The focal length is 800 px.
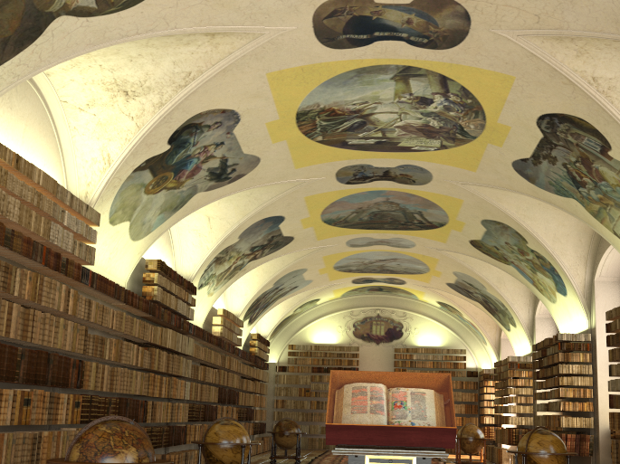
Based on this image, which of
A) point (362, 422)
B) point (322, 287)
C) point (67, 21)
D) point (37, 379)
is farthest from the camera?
point (322, 287)

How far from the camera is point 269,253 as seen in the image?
84.3 feet

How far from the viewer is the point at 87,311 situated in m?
13.5

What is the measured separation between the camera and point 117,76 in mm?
13041

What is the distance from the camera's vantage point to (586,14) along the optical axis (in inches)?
432

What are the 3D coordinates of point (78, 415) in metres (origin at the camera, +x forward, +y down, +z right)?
(13.17, 2.99, -3.77)

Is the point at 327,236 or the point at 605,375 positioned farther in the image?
the point at 327,236

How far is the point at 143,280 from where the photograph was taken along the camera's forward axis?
17.9 m

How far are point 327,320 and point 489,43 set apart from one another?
27.5 m

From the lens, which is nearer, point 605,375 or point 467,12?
point 467,12

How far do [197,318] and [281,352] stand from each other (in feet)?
49.3

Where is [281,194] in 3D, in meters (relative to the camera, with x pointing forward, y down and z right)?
(20.54, -0.96, -0.71)

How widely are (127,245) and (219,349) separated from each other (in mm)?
10013

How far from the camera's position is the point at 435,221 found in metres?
23.8

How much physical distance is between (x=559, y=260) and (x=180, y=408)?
10530 millimetres

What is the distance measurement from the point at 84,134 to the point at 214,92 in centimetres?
233

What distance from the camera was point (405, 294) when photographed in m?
38.4

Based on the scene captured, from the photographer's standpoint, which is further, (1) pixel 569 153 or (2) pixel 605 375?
(2) pixel 605 375

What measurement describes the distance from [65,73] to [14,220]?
309cm

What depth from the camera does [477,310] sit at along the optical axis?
35.8 meters

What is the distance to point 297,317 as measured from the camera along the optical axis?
39.1m

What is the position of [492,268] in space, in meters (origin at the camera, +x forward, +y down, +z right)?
(27.76, 1.27, 6.39)

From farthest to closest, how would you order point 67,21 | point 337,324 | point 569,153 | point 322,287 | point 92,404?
point 337,324 → point 322,287 → point 569,153 → point 92,404 → point 67,21
